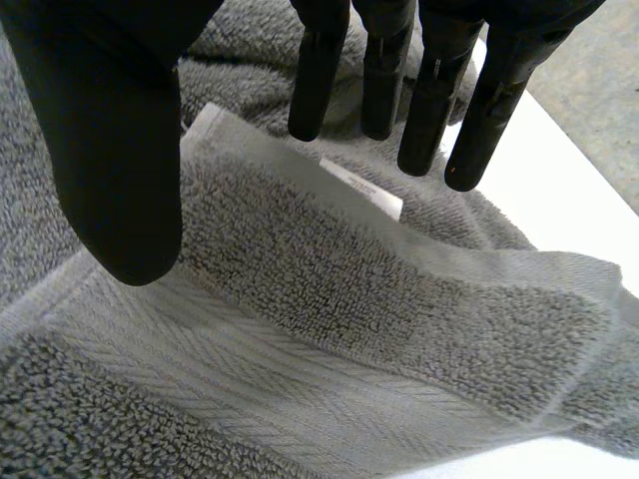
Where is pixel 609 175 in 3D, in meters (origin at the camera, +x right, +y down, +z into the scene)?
(0.424, -0.088, 0.562)

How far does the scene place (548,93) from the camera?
0.651 m

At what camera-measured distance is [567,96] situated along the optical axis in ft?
2.044

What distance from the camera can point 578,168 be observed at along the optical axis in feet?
1.765

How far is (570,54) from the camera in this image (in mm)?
625

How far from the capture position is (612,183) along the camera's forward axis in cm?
55.7

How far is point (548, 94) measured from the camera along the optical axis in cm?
65.1

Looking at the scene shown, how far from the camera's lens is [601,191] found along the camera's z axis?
1.709 ft

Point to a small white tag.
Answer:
(362, 188)

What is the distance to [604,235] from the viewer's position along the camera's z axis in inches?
16.88

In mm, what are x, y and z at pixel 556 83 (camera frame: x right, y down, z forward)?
(396, -252, 641)
